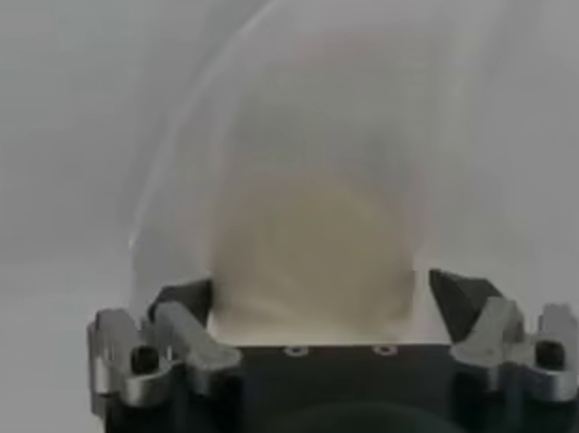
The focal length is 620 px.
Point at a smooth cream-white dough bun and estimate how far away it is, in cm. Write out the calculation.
Position in the image: (312, 265)
Edges: (213, 262), (411, 262)
Size in pixels = 411 − 213 = 198 px
Real size ≈ 8.1 cm
Distance = focal length × real size / size in pixels = 620 × 8.1 / 198 = 25.4 cm
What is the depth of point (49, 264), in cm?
24.4
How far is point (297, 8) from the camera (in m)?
0.224
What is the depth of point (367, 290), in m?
0.261
